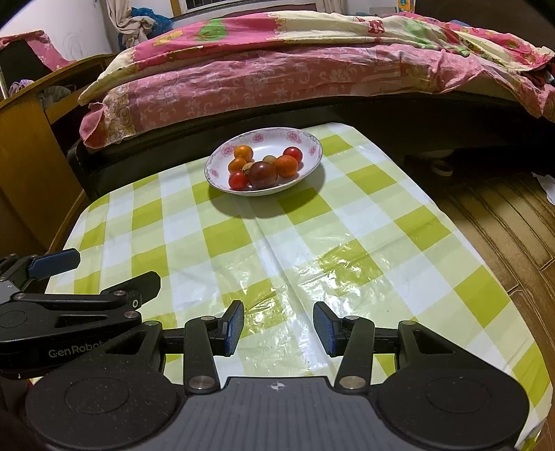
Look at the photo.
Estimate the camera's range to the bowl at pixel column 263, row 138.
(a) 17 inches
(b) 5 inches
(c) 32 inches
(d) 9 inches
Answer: a
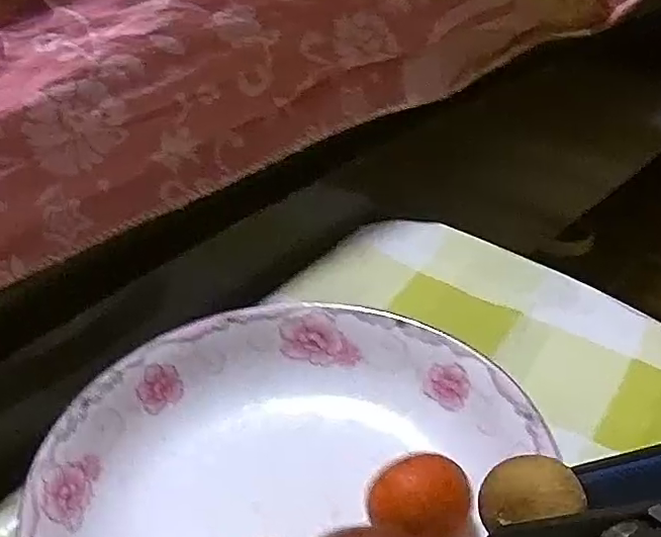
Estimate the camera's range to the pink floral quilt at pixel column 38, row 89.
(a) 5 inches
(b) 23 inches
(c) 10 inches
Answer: c
